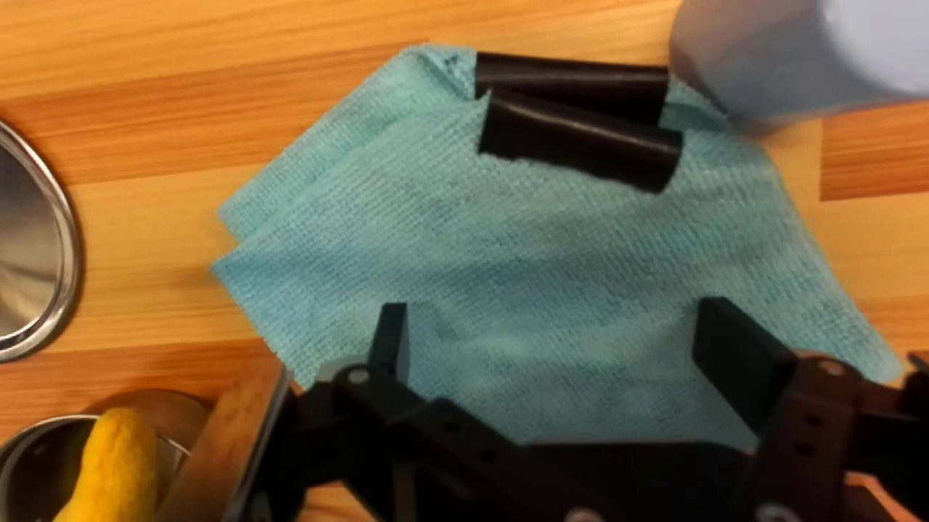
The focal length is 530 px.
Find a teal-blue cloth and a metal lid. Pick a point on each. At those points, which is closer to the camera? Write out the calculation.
Teal-blue cloth: at (553, 267), depth ≈ 16.2 cm
Metal lid: at (40, 241), depth ≈ 19.2 cm
Depths: 16.2 < 19.2
Closer: teal-blue cloth
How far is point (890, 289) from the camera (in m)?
0.165
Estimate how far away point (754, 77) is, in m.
0.122
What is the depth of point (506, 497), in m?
0.072
